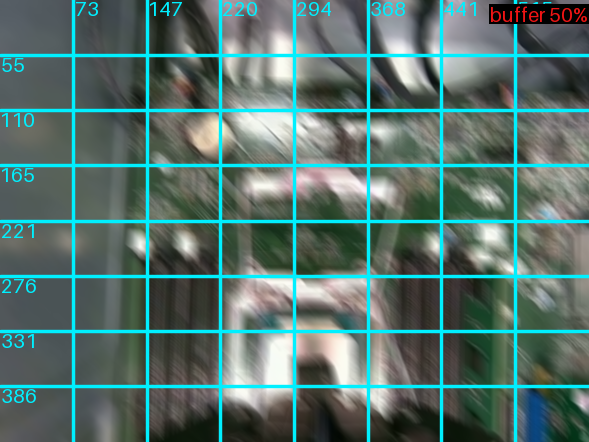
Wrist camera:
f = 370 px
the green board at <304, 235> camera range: 18.3 centimetres.
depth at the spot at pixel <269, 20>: 20.2 centimetres.
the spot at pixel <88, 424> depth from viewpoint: 15.3 centimetres.
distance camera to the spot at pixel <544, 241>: 18.9 centimetres.
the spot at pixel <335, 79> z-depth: 20.1 centimetres.
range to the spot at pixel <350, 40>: 20.3 centimetres.
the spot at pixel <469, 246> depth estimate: 18.7 centimetres.
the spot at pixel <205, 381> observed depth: 17.6 centimetres.
